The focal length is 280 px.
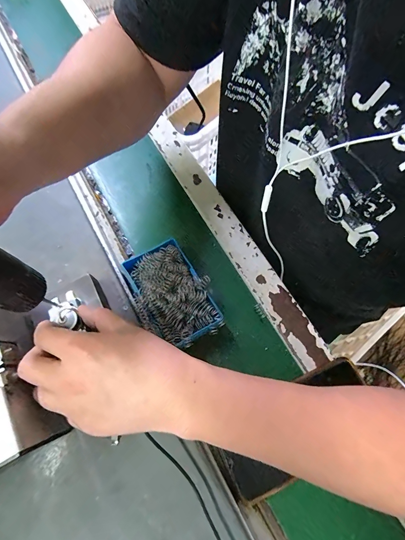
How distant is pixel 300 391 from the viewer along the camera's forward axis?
215 mm

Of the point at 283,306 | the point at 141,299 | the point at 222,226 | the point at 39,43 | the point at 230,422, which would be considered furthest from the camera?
the point at 39,43

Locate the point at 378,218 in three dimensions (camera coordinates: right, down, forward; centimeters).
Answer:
(13.9, -4.1, 22.2)

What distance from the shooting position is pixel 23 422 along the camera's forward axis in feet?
0.666

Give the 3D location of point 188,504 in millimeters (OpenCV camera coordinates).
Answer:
(-13, 204, 243)

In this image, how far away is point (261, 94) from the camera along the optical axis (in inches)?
10.49

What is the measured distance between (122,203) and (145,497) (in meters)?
0.333

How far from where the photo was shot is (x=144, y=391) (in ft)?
0.639

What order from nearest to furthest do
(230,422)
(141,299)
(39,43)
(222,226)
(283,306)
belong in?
1. (230,422)
2. (141,299)
3. (283,306)
4. (222,226)
5. (39,43)

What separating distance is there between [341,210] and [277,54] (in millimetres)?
138

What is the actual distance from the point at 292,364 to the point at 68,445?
0.240m

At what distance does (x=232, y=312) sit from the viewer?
339mm

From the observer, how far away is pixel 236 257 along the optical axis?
353mm

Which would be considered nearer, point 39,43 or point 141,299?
point 141,299

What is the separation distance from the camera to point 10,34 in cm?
52.5

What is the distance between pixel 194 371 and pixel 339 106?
0.218 metres

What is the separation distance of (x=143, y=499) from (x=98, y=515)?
1.58 inches

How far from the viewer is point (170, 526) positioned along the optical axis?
23.7 cm

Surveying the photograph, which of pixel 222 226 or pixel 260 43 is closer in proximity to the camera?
pixel 260 43

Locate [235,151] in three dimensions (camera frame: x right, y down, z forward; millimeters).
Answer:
(39, -141, 336)

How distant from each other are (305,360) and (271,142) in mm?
231

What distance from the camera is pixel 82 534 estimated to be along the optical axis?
0.780ft

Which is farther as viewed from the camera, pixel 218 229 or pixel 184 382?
pixel 218 229
